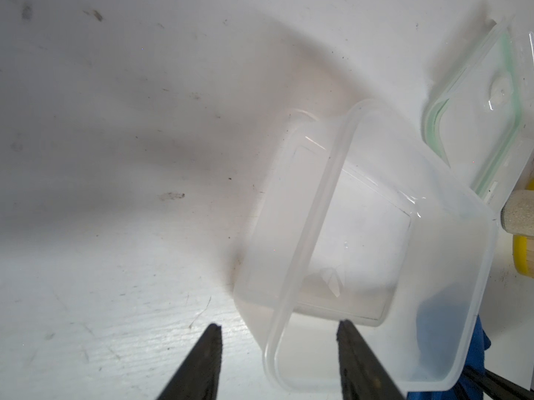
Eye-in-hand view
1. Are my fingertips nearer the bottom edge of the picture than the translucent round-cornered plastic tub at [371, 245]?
Yes.
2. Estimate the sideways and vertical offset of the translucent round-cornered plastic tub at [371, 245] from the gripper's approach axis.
You'd move 8.7 cm to the right and 5.5 cm down.
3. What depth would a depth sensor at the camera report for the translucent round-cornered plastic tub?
About 22.7 cm.
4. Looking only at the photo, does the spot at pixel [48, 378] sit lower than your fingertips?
Yes.
